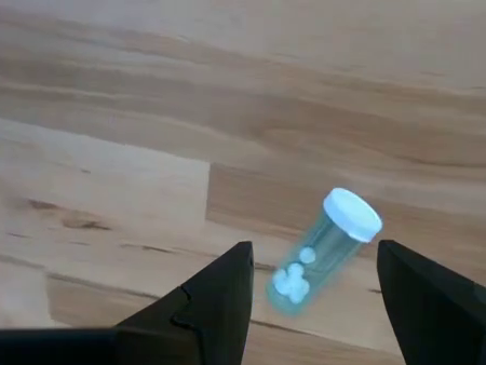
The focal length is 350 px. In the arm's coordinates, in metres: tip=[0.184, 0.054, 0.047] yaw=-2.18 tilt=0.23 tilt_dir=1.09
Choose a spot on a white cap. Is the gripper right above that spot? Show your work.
White cap: at (349, 211)
Spot straight below the gripper: (338, 197)
Offset right in the image ≈ 0.006 m
Offset up in the image ≈ -0.005 m
Image right, in the arm's axes = (cos(yaw), sin(yaw)) = (cos(-2.18), sin(-2.18)) = (-0.572, -0.820)
Image up, in the arm's axes = (-sin(yaw), cos(yaw)) = (0.820, -0.572)
Move = offset right × image right + offset up × image up = 0.006 × (-0.572, -0.820) + (-0.005) × (0.820, -0.572) = (-0.008, -0.002) m
Target = tip + move = (0.184, 0.054) + (-0.008, -0.002) = (0.176, 0.052) m
Distance to move = √((-0.008)² + (-0.002)²) = 0.008 m
Lined up (within 0.02 m)? 0.008 < 0.02, so yes
